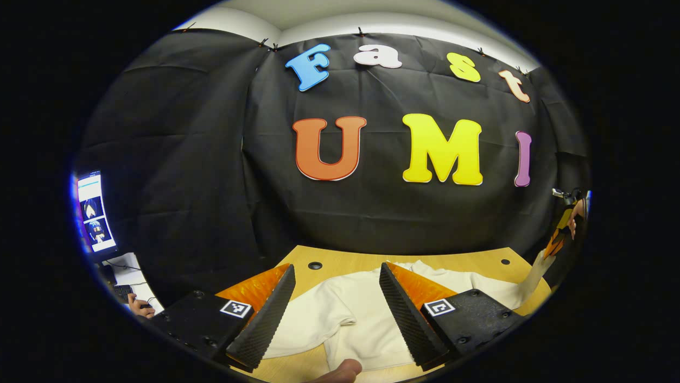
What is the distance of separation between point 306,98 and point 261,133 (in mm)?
279

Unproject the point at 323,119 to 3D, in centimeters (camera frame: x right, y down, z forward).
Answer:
(-6.9, -34.7, 67.5)

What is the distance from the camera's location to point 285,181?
72.1cm

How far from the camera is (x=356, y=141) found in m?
0.65

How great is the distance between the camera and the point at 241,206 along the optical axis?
735mm

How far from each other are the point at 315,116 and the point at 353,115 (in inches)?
6.54

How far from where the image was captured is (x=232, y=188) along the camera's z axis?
69.6 centimetres

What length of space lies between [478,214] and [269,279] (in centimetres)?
76.3

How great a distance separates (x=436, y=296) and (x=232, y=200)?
0.84m

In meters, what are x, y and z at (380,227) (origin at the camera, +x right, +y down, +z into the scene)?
(0.161, 0.162, 0.656)

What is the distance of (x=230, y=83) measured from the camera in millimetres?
575

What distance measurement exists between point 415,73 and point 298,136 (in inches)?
24.56

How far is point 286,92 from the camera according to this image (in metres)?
0.70

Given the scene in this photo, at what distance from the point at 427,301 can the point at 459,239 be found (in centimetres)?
69.8

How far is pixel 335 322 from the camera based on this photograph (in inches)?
10.81

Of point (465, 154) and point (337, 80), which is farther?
point (337, 80)

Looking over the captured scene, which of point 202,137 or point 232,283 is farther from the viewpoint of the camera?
point 232,283

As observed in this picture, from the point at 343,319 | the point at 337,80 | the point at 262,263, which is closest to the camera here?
the point at 343,319

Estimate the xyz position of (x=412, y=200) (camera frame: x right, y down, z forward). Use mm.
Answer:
(270, 38, 610)

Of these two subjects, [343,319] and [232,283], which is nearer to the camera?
[343,319]

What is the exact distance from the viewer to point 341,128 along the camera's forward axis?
0.66 meters

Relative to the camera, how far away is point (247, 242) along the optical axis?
758mm

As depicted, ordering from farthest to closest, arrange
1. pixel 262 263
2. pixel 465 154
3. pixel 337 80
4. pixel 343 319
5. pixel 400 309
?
pixel 262 263 > pixel 337 80 > pixel 465 154 > pixel 343 319 > pixel 400 309
